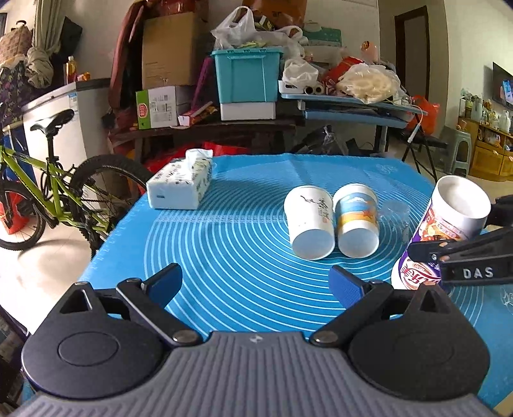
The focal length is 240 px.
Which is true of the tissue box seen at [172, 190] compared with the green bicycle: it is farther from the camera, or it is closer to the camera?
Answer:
closer
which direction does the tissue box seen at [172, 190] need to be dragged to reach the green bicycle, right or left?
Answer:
left
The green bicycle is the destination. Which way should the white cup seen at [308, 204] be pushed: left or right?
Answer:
left
